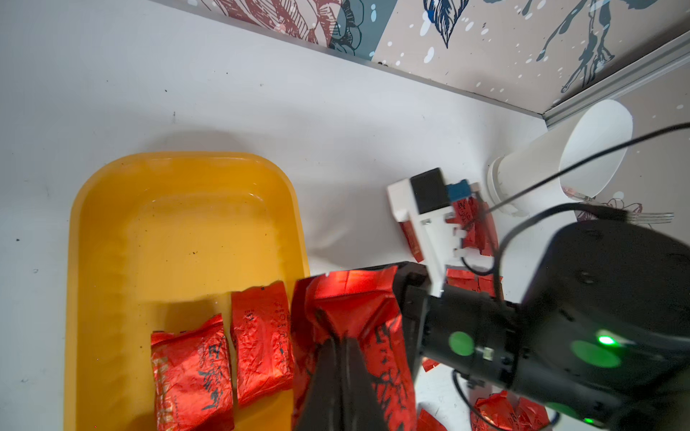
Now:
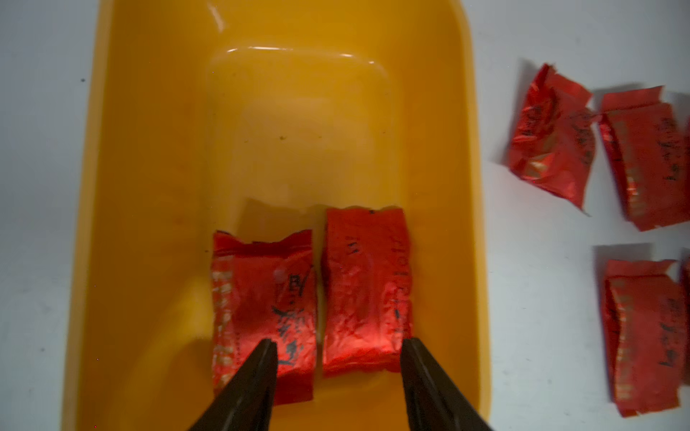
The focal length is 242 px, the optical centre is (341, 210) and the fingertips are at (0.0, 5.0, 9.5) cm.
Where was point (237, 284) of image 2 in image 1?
[172, 363]
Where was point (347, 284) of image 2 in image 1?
[248, 341]
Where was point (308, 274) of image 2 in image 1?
[222, 342]
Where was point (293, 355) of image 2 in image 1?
[216, 399]
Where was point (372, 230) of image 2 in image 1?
[262, 301]
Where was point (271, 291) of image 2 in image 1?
[196, 361]
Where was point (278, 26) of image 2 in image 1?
[184, 184]
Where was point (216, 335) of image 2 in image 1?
[158, 403]
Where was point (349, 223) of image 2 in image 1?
[247, 300]
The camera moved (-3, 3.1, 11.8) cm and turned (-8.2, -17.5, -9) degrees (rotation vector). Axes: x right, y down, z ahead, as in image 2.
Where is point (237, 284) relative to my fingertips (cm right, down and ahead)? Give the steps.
Match in image 1: (172, 363)
Lens distortion: small
Without the rotation = (172, 363) rotated by (8.2, 17.5, 9) degrees = (257, 284)
Shift in x = 257 − 237 = 20 px
Pixels from centre = 257 − 341 = -84 px
Depth = (focal length × move right − pixels from centre × move ahead) / shift = (242 × (-3) − (-84) × 11.8) / 20 = (-726 − (-991.2)) / 20 = 265.2 / 20 = 13.3 cm
Right of the camera ≈ -5.7 cm
Down from the camera ≈ 3.8 cm
From the fingertips = (right, down, depth) − fingertips = (-5.7, 3.8, 13.3) − (0.0, 5.0, 9.5) = (-5.7, -1.2, 3.8) cm
Is that point where the fingertips would close? no
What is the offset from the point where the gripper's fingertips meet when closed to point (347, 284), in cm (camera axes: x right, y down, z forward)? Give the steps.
Match in image 1: (248, 341)
Lens distortion: small
Without the rotation = (248, 341) rotated by (8.2, 17.5, 9) degrees = (315, 283)
Shift in x = 315 − 347 = -32 px
Pixels from centre = 315 − 341 = -26 px
Depth = (focal length × move right − pixels from centre × move ahead) / shift = (242 × (-3) − (-26) × 11.8) / (-32) = (-726 − (-306.8)) / (-32) = -419.2 / (-32) = 13.1 cm
Right of the camera ≈ 0.3 cm
Down from the camera ≈ 3.7 cm
From the fingertips = (right, down, depth) − fingertips = (0.3, 3.7, 13.1) − (0.0, 5.0, 9.5) = (0.3, -1.3, 3.6) cm
Is that point where the fingertips would close? no
